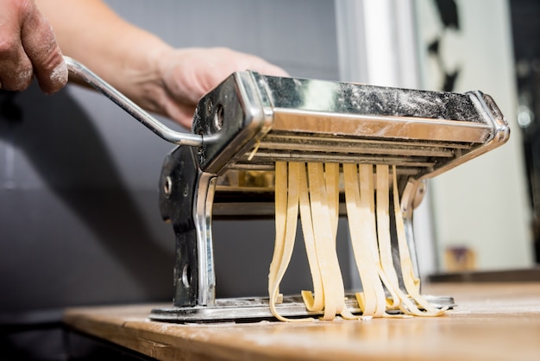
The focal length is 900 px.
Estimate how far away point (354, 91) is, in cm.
52.3
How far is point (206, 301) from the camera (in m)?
0.556
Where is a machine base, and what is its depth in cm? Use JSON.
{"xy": [258, 308], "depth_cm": 54.1}
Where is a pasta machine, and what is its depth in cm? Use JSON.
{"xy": [294, 134], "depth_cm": 51.7}
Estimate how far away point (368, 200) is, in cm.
57.2
